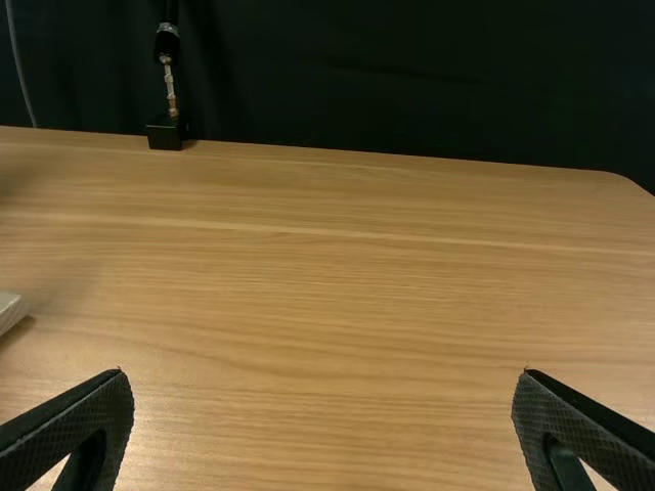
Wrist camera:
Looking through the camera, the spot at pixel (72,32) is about 0.613 m away.
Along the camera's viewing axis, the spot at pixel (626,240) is 0.448 m out.
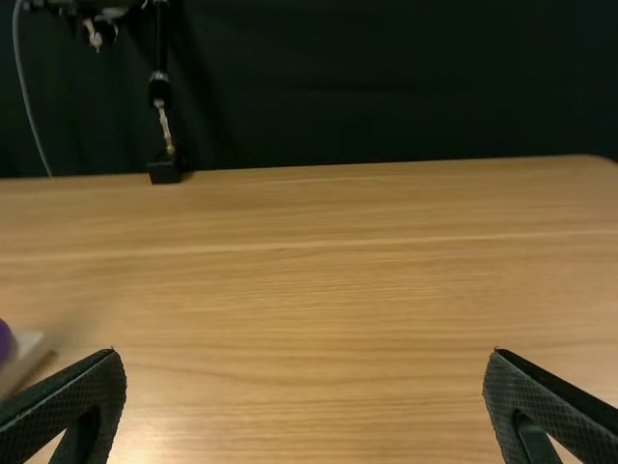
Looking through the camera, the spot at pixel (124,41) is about 0.611 m away.
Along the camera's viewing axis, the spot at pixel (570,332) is 0.296 m out.
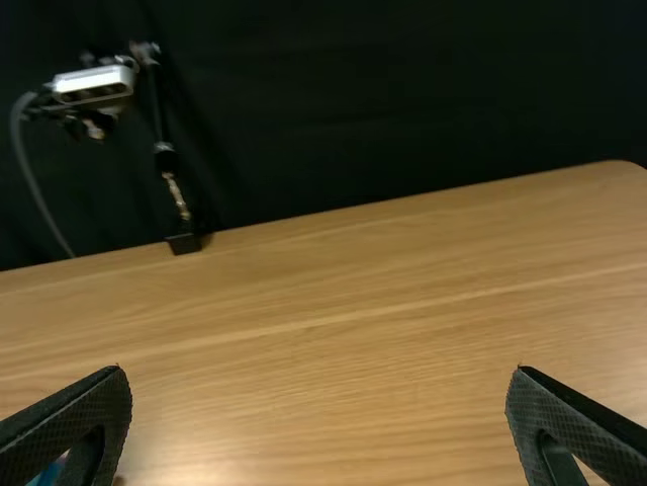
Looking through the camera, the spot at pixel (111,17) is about 0.564 m away.
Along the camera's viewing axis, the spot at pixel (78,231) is 0.747 m out.
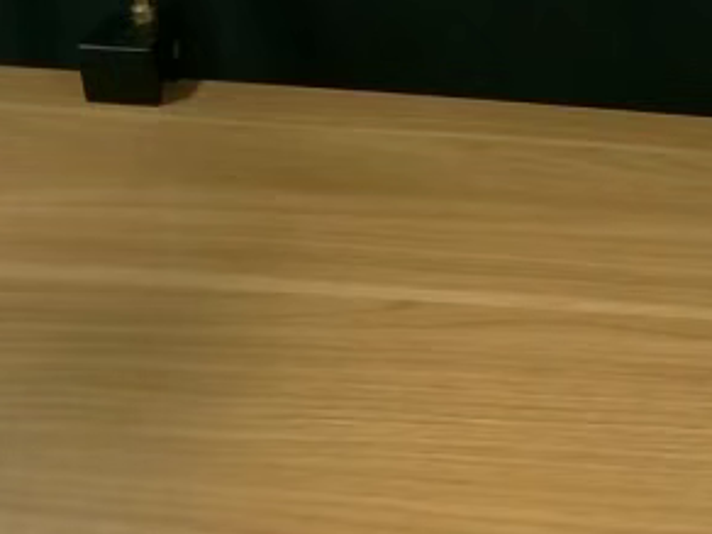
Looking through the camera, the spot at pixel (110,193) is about 0.500 m away.
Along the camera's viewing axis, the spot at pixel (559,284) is 0.426 m out.
